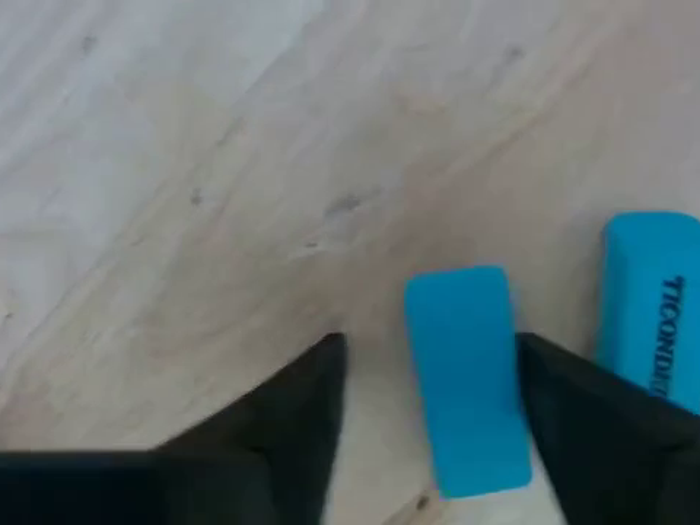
Between pixel x=220, y=56 and pixel x=149, y=356, what's the distance? (in inches) Answer in a sentence.
My estimate is 2.5 in.

From this vantage point, how far off is pixel x=681, y=314? (in inches) Tell me briefly.
Somewhere near 3.3 in.

Let me know the depth of pixel x=149, y=356. (in inches) Answer in a sentence.
That's 4.2 in.

So how far away from us is pixel x=512, y=446 in this picture? (in inches) Tell me briefly.
3.7 in from the camera.

Give me the depth of pixel x=544, y=381. (in inches) Tell me briefly.
Maybe 3.5 in.

Could you estimate how far pixel x=73, y=34 is from the camera? (in inches) Tell me briefly.
Approximately 3.6 in.

How long would a straight line from pixel x=94, y=51 to pixel x=544, y=381 be? (in inches) Answer in a sentence.
That's roughly 4.2 in.

